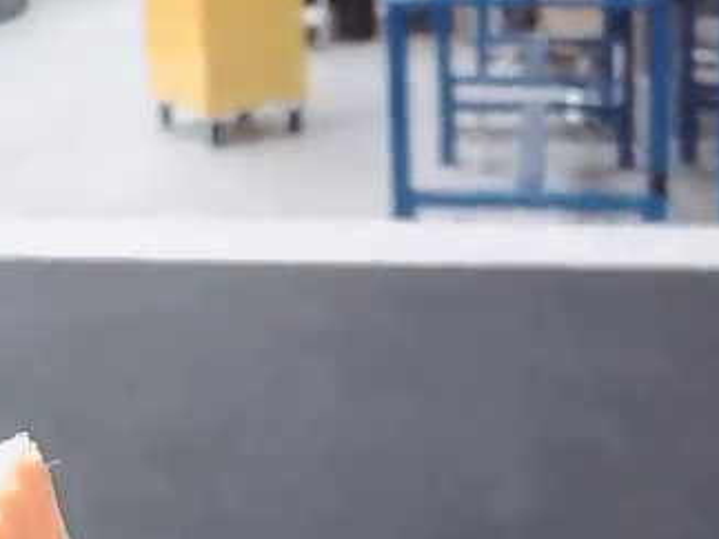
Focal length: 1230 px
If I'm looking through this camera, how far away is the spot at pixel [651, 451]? 68.0 cm.
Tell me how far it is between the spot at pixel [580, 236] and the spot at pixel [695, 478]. 47.8 cm.
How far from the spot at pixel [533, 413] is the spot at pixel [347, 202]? 338.4 cm.
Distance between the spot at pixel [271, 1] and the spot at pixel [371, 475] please 464.2 cm.
